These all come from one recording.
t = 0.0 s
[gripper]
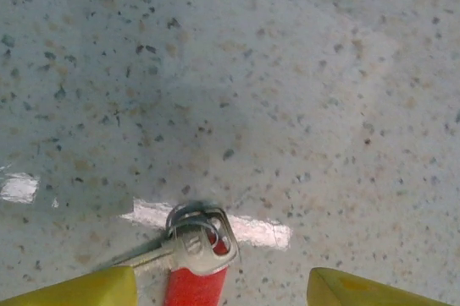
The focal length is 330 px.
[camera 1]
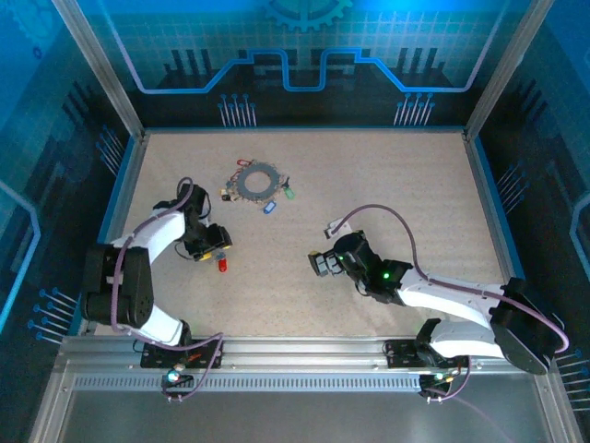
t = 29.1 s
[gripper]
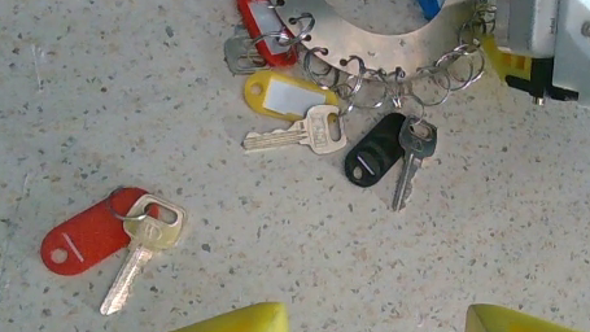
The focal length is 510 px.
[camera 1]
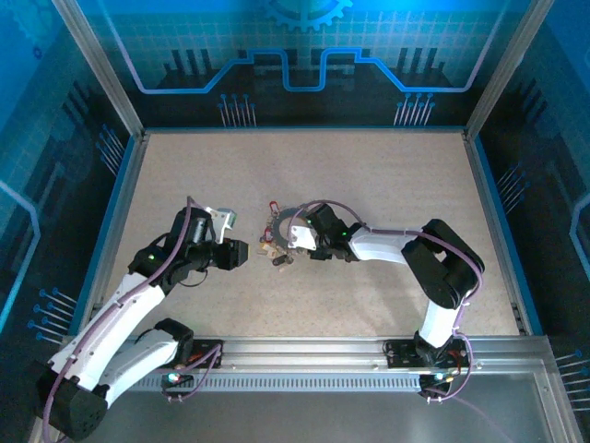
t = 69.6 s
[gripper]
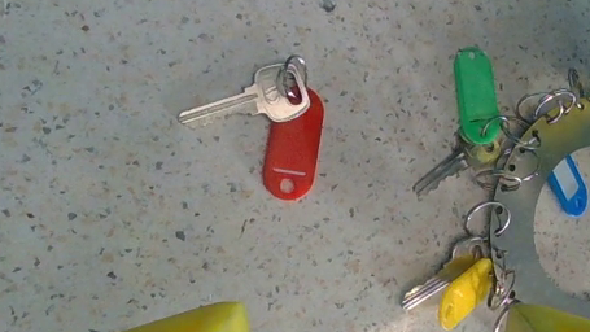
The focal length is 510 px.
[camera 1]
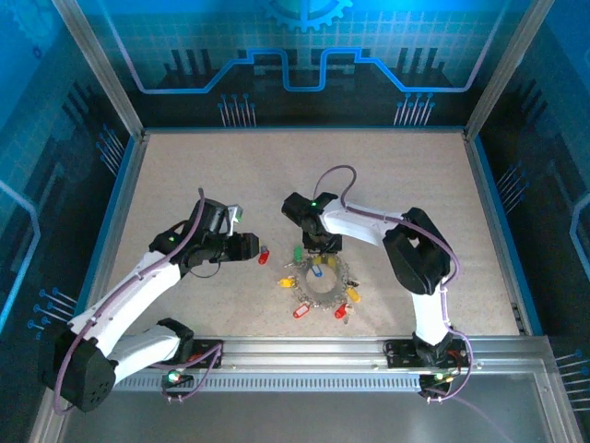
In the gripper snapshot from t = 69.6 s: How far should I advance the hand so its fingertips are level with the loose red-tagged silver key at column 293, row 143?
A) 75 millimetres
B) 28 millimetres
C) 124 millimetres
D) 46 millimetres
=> C) 124 millimetres
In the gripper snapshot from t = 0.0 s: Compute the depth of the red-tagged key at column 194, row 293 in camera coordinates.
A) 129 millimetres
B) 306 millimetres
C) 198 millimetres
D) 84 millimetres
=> A) 129 millimetres
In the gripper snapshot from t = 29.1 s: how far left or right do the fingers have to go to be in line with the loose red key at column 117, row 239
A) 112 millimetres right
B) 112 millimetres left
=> B) 112 millimetres left
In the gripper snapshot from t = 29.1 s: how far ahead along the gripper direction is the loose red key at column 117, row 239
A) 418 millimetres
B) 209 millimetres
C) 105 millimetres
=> C) 105 millimetres
